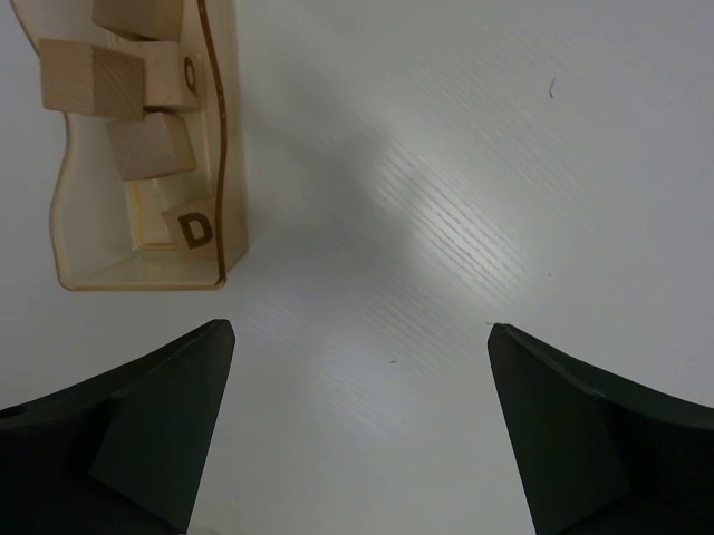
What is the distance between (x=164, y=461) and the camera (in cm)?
10.2

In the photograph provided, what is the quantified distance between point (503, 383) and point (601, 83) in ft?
0.67

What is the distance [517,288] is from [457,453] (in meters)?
0.12

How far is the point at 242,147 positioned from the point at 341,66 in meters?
0.07

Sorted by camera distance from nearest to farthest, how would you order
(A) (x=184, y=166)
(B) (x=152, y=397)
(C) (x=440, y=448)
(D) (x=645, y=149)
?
1. (B) (x=152, y=397)
2. (A) (x=184, y=166)
3. (D) (x=645, y=149)
4. (C) (x=440, y=448)

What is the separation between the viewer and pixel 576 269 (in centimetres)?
27.6

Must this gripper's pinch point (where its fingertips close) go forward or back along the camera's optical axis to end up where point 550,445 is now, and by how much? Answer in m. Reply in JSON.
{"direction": "back", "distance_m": 0.046}

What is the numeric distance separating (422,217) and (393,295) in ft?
0.17

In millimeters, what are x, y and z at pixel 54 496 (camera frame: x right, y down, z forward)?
(-47, 34, 66)

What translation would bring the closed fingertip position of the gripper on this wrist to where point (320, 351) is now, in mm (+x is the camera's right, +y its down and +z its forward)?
(-26, 30, 137)

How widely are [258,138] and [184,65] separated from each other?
0.170 feet

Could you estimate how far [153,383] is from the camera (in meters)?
0.10

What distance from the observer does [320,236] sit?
0.876 ft

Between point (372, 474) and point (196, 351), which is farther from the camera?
point (372, 474)

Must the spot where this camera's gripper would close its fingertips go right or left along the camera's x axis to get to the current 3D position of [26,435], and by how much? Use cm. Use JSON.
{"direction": "left", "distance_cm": 4.5}

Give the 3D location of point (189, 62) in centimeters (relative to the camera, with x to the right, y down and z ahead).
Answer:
(-9.3, -11.1, 22.9)

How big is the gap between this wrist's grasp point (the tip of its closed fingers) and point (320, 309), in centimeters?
13.2

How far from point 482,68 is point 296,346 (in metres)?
0.20

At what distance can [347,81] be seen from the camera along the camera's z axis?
24.6 cm

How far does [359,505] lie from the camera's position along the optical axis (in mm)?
316

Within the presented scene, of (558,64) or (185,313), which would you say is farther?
(185,313)

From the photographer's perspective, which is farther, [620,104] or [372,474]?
[372,474]

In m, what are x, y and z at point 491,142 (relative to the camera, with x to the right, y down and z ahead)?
(0.074, -0.077, 0.256)

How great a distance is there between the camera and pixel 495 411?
0.981 ft

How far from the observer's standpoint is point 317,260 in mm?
271

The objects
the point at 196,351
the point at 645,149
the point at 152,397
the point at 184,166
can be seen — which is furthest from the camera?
the point at 645,149

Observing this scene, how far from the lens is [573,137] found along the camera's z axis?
25.6 cm
